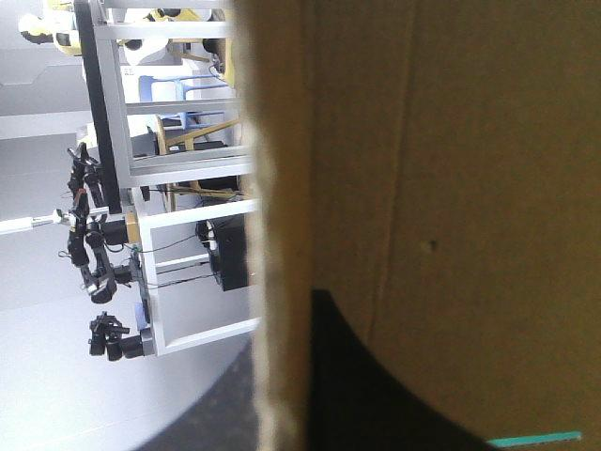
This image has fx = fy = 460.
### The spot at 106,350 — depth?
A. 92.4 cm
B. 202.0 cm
B

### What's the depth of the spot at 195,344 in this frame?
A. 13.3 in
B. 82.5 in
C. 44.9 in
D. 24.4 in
B

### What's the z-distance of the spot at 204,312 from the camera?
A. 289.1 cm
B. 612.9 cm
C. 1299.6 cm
A

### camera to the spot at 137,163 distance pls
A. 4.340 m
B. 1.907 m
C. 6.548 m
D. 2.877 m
B

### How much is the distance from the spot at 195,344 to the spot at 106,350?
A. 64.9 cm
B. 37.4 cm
B

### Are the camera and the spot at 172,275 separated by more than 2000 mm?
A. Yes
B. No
A

